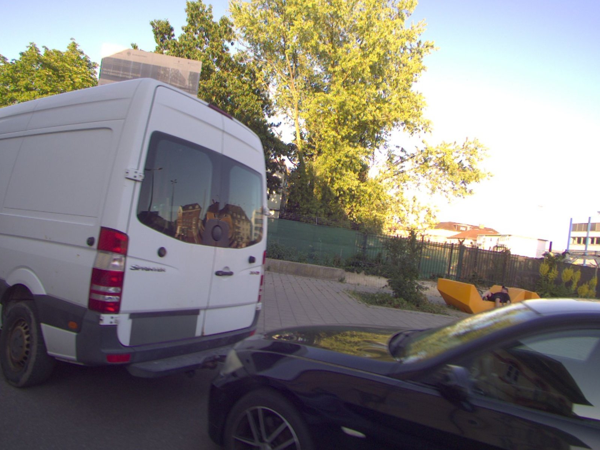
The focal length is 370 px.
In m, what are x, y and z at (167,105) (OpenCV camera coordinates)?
(-1.06, -0.92, 2.93)

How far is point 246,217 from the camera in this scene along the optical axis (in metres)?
4.17

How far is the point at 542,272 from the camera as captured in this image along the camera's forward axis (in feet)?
61.2

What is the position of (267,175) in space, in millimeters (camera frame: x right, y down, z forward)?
(-373, -535, 4165)

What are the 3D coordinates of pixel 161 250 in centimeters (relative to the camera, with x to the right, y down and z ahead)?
(-106, 19, 278)

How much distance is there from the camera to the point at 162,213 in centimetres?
347

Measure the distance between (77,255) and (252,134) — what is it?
2031 millimetres

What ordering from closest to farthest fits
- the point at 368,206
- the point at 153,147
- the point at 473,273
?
the point at 153,147
the point at 473,273
the point at 368,206

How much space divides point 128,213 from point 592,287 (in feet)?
75.5

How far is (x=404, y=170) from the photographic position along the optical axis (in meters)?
31.3

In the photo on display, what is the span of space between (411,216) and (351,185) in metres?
8.02

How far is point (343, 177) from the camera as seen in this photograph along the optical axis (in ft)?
90.5

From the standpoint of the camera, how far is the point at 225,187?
11.2ft

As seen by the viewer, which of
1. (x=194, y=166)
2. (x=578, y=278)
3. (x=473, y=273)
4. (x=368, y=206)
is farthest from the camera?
(x=368, y=206)

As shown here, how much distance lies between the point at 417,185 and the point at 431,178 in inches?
80.6

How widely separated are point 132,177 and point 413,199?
30.3m

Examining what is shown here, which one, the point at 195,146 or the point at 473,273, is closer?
the point at 195,146

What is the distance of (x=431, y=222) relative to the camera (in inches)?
1207

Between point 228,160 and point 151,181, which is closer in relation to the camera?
point 151,181

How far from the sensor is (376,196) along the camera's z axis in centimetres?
2965

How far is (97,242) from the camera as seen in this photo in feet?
8.52

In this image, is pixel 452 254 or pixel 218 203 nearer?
pixel 218 203

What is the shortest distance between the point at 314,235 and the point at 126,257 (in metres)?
15.5
